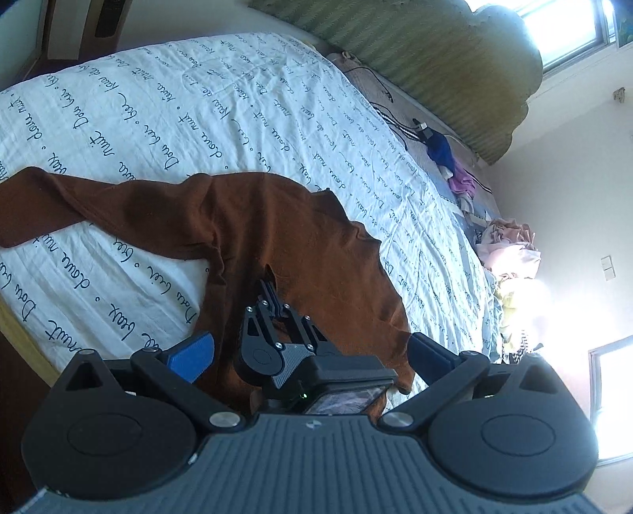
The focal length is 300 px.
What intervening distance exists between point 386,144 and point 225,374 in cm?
68.1

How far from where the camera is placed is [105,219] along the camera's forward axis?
0.907 feet

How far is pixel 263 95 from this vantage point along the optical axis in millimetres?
499

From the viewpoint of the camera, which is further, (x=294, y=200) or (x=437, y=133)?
(x=437, y=133)

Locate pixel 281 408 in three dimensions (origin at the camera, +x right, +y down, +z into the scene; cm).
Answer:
(-2.5, 12.0, 22.5)

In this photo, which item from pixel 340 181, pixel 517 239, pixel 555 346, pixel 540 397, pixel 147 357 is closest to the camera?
pixel 540 397

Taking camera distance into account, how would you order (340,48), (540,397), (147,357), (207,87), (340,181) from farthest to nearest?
(340,48) → (340,181) → (207,87) → (147,357) → (540,397)

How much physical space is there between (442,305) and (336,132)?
495 millimetres

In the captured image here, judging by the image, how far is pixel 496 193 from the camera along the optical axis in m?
2.075

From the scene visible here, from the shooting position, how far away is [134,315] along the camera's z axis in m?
0.278

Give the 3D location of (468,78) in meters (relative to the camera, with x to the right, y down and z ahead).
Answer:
(0.806, -0.953, 1.133)

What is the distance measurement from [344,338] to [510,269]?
1.010 m

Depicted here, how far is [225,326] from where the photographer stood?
1.095 ft

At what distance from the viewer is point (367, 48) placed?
0.961m

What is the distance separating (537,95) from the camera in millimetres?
1250

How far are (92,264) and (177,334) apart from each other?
0.127 metres

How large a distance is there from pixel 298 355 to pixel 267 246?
17.0 centimetres

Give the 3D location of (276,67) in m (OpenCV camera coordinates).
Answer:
(-0.078, -0.445, 0.556)

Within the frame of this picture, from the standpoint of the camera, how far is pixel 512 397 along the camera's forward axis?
0.060m

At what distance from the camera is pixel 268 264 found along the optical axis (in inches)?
15.62

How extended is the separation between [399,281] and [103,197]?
556mm

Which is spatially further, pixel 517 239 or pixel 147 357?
pixel 517 239

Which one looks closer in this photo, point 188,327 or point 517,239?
point 188,327
